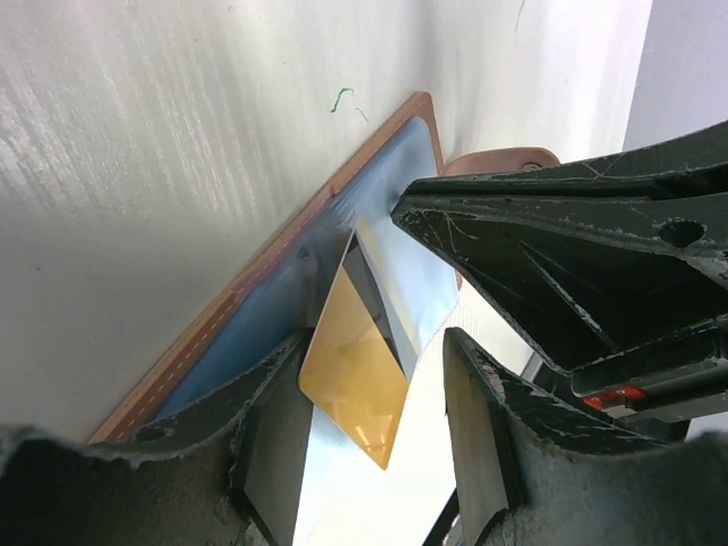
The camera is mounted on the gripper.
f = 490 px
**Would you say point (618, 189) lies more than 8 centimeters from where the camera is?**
Yes

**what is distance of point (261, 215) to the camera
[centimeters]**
13 centimeters

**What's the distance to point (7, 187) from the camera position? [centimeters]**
8 centimeters

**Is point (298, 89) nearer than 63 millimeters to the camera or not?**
No

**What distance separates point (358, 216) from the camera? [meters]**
0.15 meters

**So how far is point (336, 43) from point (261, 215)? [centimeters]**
5 centimeters

